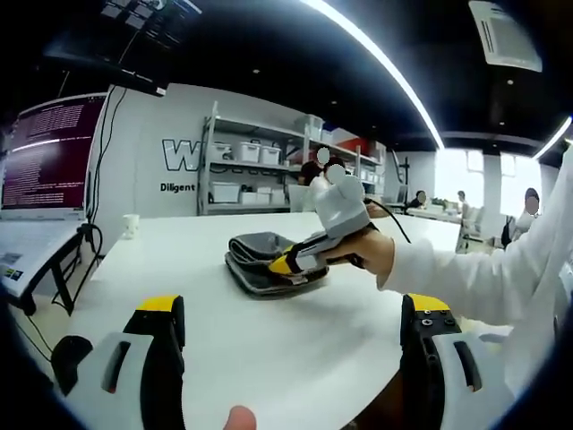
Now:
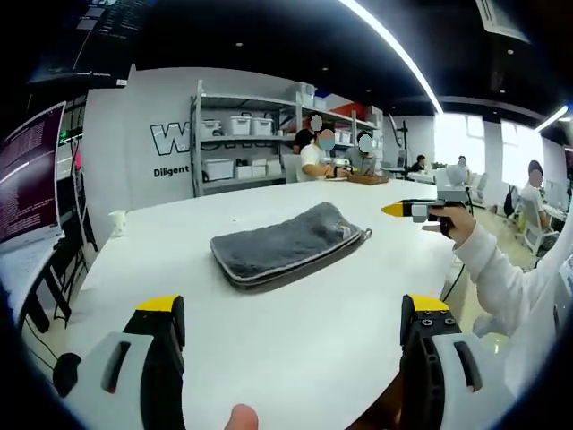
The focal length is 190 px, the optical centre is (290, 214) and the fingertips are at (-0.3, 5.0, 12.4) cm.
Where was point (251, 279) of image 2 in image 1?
[264, 290]
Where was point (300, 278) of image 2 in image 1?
[310, 291]
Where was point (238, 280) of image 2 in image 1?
[252, 290]
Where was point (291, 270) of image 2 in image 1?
[303, 284]
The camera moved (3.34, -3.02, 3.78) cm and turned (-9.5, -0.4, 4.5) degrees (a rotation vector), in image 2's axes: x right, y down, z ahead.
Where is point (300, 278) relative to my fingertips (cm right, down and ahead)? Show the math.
In image 1: (310, 291)
Lens distortion: too large to triangulate
Estimated depth ≈ 31.5 cm
Right of the camera ≈ 1.7 cm
Down from the camera ≈ 11.0 cm
Offset = (right, down, depth) − fingertips = (1.7, 11.0, 31.5) − (-0.3, 5.0, 12.4) = (2.0, 6.0, 19.1) cm
Would the fingertips close on that exact spot? no
